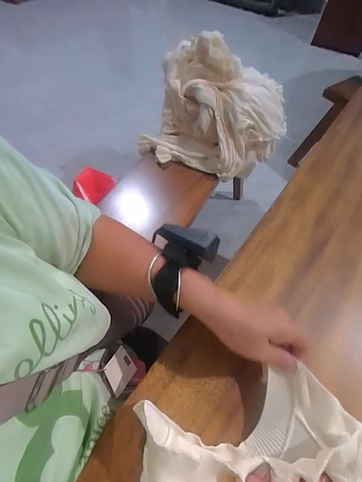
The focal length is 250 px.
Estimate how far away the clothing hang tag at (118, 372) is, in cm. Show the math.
Opposite edges: (122, 345), (116, 398)
Real span ≈ 6.8 cm
Span in pixels = √((122 - 116)² + (398 - 345)²) = 53 px
Distance from the camera = focal length × real span / span in pixels = 250 × 6.8 / 53 = 32.1 cm
